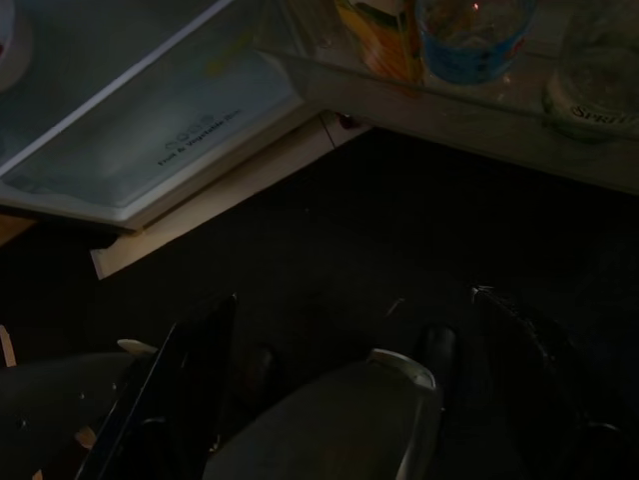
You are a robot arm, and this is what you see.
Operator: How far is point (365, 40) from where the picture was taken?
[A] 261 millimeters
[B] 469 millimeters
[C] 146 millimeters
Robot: [A] 261 millimeters
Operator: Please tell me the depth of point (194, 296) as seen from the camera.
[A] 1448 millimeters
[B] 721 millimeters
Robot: [B] 721 millimeters
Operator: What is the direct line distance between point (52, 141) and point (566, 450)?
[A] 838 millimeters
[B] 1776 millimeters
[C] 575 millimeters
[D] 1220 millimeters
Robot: [C] 575 millimeters
